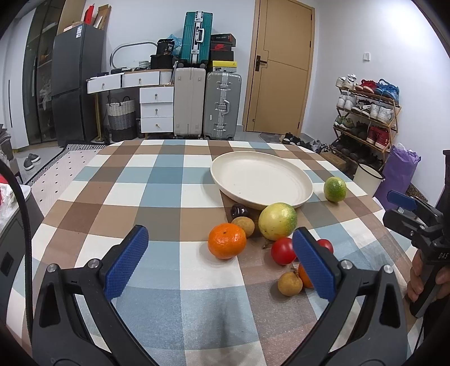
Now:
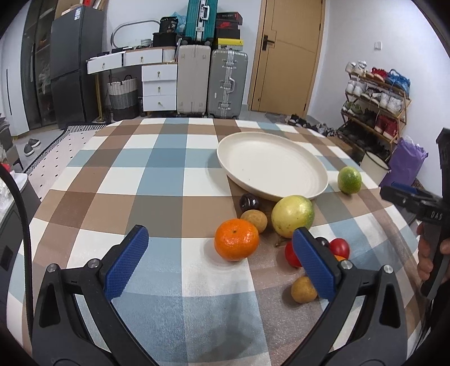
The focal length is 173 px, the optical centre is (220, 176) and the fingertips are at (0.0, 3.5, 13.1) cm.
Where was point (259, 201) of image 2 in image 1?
[247, 210]
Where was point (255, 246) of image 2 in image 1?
[243, 245]
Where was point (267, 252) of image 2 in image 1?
[255, 253]
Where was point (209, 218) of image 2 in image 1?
[203, 225]
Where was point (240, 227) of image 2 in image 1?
[229, 228]
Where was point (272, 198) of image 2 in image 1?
[259, 207]
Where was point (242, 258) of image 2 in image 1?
[232, 255]
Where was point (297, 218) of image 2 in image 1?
[280, 221]
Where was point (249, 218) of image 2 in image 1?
[238, 223]
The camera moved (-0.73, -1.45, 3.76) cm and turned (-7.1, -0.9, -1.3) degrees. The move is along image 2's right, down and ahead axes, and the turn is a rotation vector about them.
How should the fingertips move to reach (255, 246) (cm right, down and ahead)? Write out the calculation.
Same point in image 1: (243, 245)
Lens distortion: small
With the camera's turn undone = (243, 245) rotated by (7.1, 0.9, 1.3) degrees = (244, 222)
Shift in y = 222 - 246 = -24 px
Pixels from centre = 222 - 176 = 46 px
Depth = (focal length * move down - pixels from centre * move ahead) / shift = (173 * (-1.45) - 46 * 3.76) / (-24) = (-250.85 - 172.96) / (-24) = -423.81 / (-24) = 17.7 cm
Right of the camera: about 3.9 cm
Down from the camera: about 7.7 cm
From the fingertips = (right, down, depth) - fingertips = (3.9, 7.7, 17.7) - (0.0, 3.5, 13.1) = (3.9, 4.2, 4.6) cm
Between the fingers? no
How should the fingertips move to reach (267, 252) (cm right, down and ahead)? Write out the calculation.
Same point in image 1: (255, 253)
Lens distortion: small
With the camera's turn undone = (255, 253) rotated by (7.1, 0.9, 1.3) degrees = (255, 229)
Shift in y = 229 - 252 = -23 px
Pixels from centre = 229 - 176 = 53 px
Depth = (focal length * move down - pixels from centre * move ahead) / shift = (173 * (-1.45) - 53 * 3.76) / (-23) = (-250.85 - 199.28) / (-23) = -450.13 / (-23) = 19.6 cm
Right of the camera: about 5.9 cm
Down from the camera: about 9.5 cm
From the fingertips = (right, down, depth) - fingertips = (5.9, 9.5, 19.6) - (0.0, 3.5, 13.1) = (5.9, 6.0, 6.5) cm
Between the fingers? no
